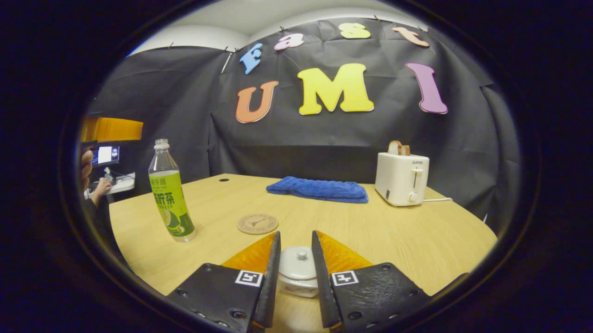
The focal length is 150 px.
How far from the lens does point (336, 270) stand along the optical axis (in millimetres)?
72

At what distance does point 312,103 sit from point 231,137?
1.722 feet

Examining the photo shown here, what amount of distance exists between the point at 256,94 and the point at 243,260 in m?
0.906

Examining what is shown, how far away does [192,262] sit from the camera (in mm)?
137

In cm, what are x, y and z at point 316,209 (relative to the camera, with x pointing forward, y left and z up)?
(37.1, -5.0, -11.7)

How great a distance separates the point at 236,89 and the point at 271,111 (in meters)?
0.421

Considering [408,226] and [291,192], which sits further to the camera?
[291,192]

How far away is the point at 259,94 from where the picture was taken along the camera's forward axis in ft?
2.441

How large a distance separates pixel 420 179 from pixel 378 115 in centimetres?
33.9

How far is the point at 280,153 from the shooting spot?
702mm

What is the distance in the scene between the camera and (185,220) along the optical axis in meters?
0.187

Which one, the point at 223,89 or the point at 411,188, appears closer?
the point at 411,188

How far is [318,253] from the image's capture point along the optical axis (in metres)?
0.098

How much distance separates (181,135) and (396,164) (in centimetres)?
113.7

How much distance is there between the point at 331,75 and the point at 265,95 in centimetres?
38.3

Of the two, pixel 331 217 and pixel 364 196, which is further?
pixel 364 196

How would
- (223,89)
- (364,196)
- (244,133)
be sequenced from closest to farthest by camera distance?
(364,196), (244,133), (223,89)

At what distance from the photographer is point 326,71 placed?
0.572 m

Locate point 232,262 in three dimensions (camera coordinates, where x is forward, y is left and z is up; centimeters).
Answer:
(7.8, 4.5, -7.4)

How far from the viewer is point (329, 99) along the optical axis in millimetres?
583

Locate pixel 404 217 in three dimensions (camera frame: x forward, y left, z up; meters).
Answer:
(0.272, -0.257, -0.130)

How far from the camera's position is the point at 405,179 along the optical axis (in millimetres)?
314

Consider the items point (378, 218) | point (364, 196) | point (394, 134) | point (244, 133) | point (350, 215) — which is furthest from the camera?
point (244, 133)
